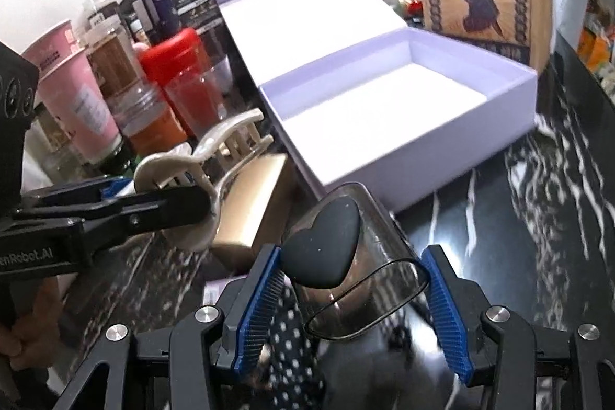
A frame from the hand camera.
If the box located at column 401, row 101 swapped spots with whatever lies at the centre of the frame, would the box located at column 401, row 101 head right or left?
left

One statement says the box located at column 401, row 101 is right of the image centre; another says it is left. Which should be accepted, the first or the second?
the first

